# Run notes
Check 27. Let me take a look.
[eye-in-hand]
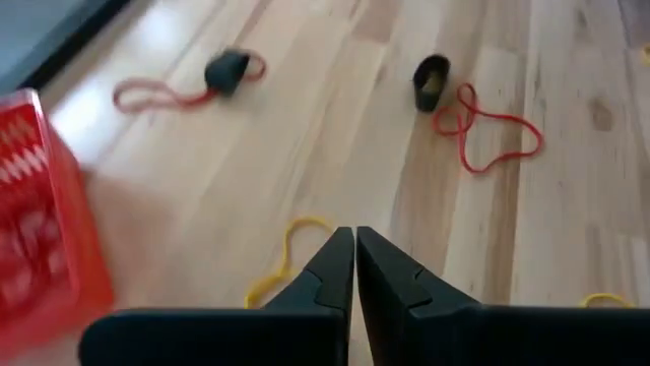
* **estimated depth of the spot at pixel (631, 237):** 230 mm
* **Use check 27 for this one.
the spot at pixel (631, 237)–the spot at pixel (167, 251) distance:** 324 mm
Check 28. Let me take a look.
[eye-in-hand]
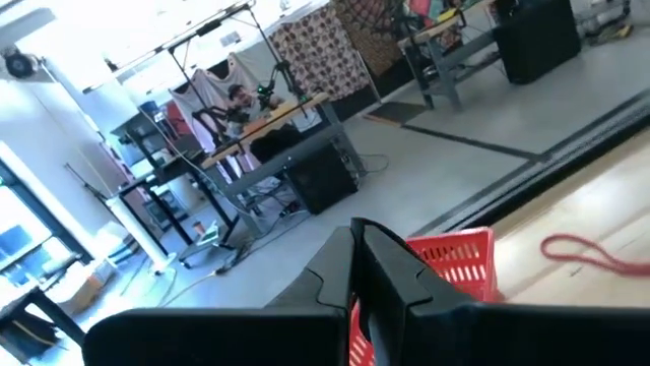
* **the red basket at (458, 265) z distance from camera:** 319 mm
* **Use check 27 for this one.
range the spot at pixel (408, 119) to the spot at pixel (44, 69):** 321 mm
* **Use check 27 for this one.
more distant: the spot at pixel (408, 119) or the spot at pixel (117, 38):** The spot at pixel (117, 38)
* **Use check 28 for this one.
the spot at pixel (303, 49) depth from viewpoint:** 4724 mm
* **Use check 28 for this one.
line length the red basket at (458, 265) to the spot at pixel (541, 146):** 2255 mm
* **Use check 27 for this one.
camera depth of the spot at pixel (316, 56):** 312 mm
